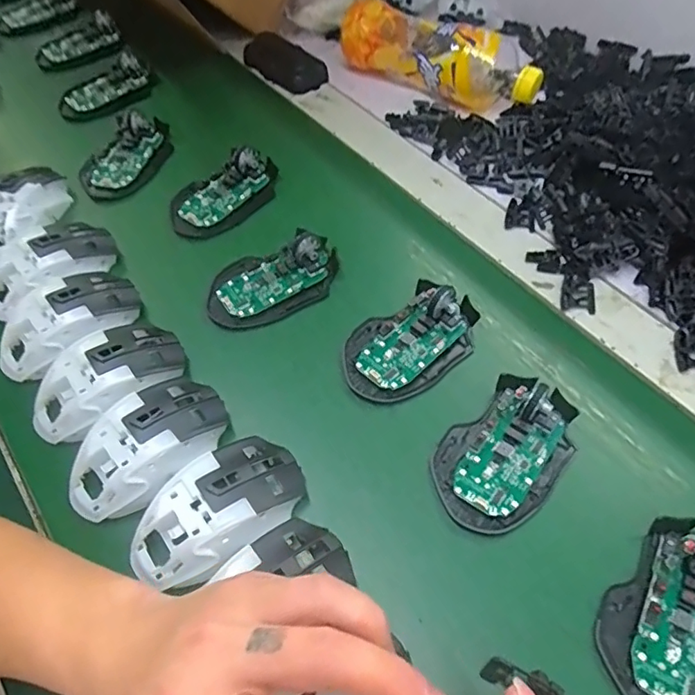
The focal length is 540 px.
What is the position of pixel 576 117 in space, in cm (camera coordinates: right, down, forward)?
(21.4, -21.4, 53.3)

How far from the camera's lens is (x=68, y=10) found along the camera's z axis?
29.09 inches

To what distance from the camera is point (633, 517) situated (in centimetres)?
34.2

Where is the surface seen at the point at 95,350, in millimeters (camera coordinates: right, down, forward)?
(-182, 2, 383)

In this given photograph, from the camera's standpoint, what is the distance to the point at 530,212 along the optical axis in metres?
0.496

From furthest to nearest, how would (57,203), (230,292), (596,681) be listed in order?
(57,203), (230,292), (596,681)

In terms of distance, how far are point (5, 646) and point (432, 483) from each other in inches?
10.08

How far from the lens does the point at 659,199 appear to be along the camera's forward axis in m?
0.430

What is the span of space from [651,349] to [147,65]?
615 millimetres

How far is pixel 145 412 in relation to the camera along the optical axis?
354 mm

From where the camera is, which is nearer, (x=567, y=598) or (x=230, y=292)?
(x=567, y=598)

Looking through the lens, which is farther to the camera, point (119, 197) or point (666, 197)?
point (119, 197)

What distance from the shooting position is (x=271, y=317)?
44.3cm

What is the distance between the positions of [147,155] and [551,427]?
1.534 feet

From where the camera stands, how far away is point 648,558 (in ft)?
1.064

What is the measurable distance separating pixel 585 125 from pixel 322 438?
1.253 ft

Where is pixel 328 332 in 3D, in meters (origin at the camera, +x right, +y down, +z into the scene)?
(-0.016, -0.011, 0.430)

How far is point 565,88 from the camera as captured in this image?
0.587 meters

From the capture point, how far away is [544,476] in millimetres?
355

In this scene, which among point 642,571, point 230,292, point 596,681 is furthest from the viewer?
point 230,292

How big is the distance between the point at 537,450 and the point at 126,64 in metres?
0.595

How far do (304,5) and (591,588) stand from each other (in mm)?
665

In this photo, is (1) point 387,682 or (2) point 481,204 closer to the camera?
(1) point 387,682
